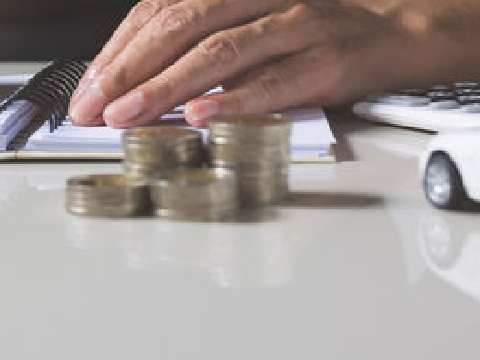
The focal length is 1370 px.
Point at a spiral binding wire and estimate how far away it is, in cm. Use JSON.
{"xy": [45, 96], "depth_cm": 61.2}
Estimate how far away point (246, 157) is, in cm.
46.9
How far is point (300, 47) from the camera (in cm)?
60.5
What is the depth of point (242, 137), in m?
0.466
